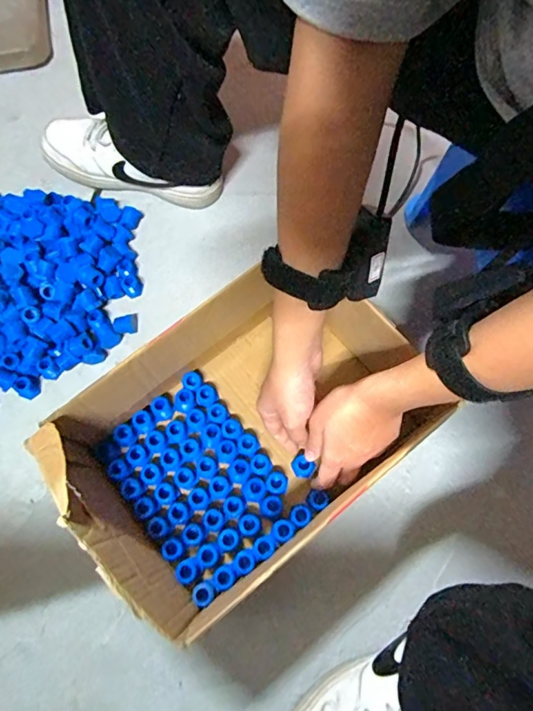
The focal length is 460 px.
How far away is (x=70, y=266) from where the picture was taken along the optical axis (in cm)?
53.0

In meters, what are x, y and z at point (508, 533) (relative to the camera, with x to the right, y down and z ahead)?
(0.246, 0.181, 0.467)

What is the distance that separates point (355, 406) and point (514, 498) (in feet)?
0.799

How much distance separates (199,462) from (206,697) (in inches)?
8.19

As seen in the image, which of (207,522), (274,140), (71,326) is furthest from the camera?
(274,140)

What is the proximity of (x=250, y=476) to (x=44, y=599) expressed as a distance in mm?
229

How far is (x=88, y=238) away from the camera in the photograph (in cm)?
55.3

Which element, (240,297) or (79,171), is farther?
(79,171)

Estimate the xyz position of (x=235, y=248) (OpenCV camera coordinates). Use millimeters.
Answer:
(-40, -139, 590)

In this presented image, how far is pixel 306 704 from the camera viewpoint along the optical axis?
1.289 feet

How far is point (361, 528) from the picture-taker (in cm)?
47.8

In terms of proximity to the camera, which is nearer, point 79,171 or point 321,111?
point 321,111

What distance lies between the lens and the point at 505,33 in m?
0.232

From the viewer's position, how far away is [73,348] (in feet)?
1.645

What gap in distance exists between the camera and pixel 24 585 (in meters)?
0.446

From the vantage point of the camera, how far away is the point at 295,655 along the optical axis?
430mm

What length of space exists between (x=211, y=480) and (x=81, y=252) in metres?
0.306

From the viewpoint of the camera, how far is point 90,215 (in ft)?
1.863

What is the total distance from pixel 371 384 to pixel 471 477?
21.6 cm

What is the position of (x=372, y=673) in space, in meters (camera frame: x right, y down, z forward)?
(0.089, 0.265, 0.382)

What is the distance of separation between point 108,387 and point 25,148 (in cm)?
44.4

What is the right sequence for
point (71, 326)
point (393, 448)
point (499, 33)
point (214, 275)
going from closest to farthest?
point (499, 33)
point (393, 448)
point (71, 326)
point (214, 275)

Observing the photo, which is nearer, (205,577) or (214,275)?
(205,577)
